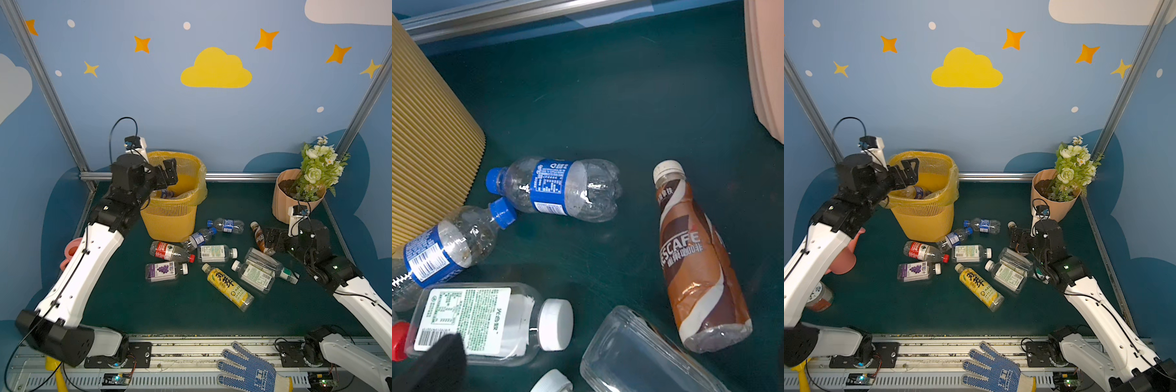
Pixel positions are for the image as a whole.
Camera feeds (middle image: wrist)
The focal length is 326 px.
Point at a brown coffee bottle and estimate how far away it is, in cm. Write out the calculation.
Position in the image: (696, 258)
Endpoints: (661, 265), (724, 245)
Apparent size = √((724 - 661)² + (265 - 245)²) = 66 px
Physical size ≈ 5.4 cm
Depth = focal length · physical size / apparent size = 326 · 5.4 / 66 = 26.7 cm
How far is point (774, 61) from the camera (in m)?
0.264
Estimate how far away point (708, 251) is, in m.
0.264
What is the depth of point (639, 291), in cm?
31.7
